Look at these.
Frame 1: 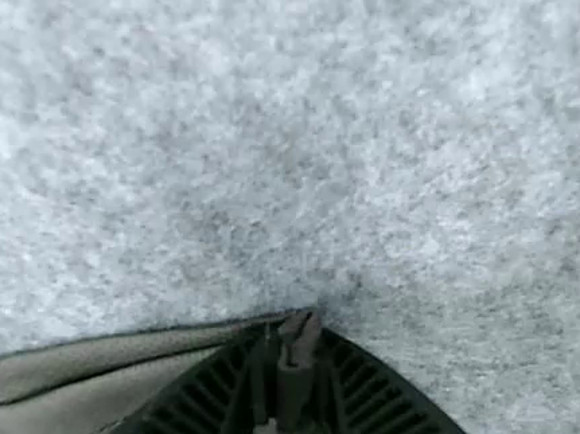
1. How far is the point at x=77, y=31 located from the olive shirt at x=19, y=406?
roughly 7.5cm
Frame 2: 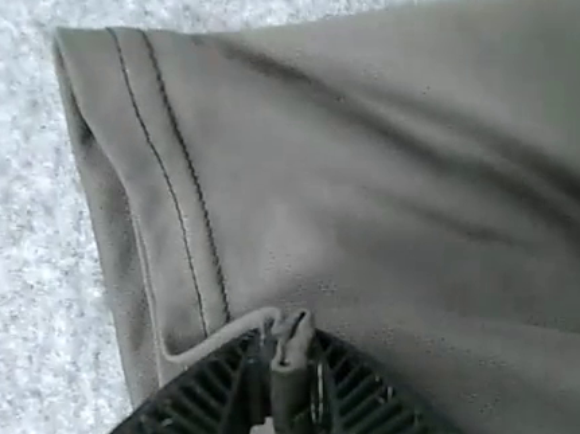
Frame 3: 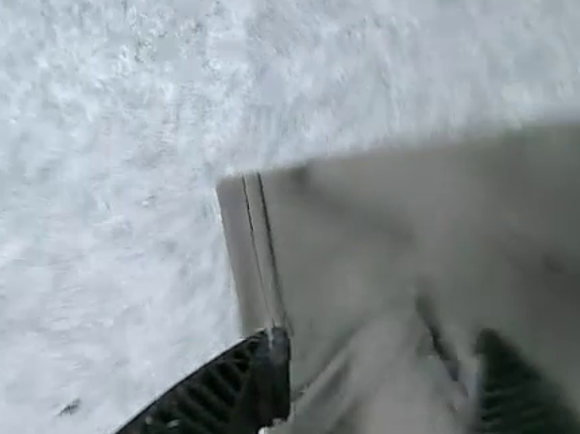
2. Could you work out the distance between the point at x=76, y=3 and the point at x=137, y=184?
roughly 10.5cm
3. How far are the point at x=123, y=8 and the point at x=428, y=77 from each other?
roughly 15.8cm
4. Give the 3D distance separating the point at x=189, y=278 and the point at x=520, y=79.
roughly 16.9cm
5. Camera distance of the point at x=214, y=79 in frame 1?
roughly 9.6cm
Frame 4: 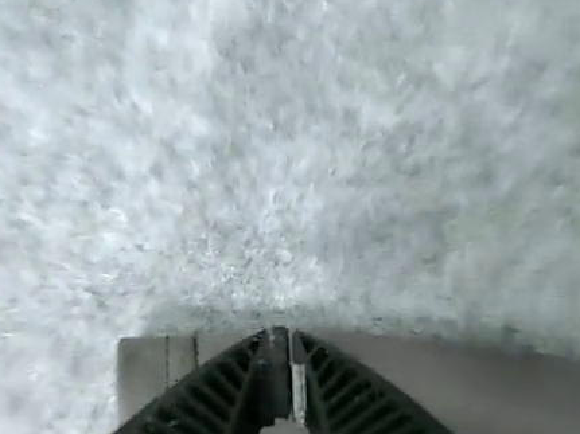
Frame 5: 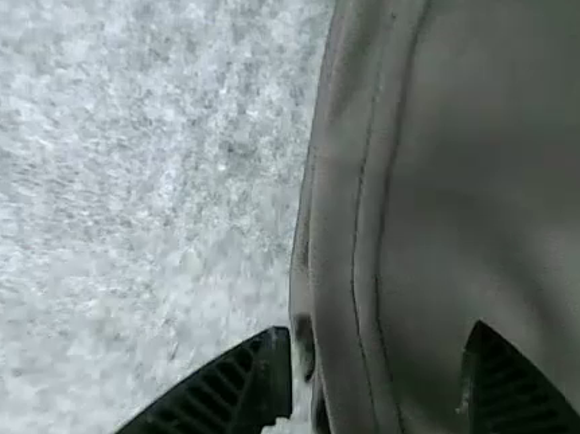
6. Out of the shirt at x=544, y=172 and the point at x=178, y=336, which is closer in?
the shirt at x=544, y=172
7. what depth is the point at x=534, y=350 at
roughly 17.5cm
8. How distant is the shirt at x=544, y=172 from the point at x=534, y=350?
roughly 5.4cm
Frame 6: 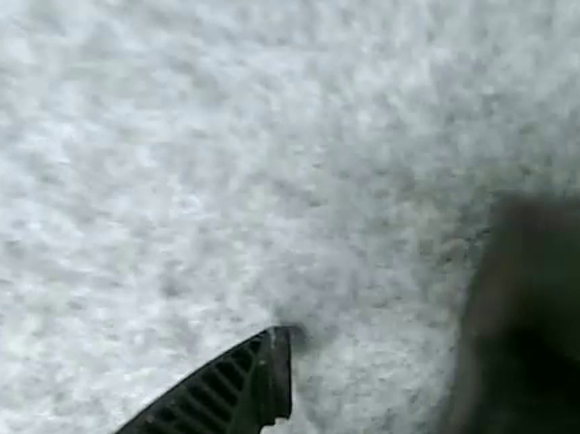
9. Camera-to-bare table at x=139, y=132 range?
roughly 11.6cm
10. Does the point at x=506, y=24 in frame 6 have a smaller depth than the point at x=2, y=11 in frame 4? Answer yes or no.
yes
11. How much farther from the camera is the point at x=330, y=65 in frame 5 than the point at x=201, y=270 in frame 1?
3.8cm
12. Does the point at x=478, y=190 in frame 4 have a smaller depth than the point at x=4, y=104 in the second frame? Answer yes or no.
yes
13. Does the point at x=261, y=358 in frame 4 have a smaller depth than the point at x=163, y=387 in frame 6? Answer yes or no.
yes
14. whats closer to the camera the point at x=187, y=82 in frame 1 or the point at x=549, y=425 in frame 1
the point at x=187, y=82 in frame 1
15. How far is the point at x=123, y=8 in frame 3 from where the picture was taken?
roughly 31.9cm
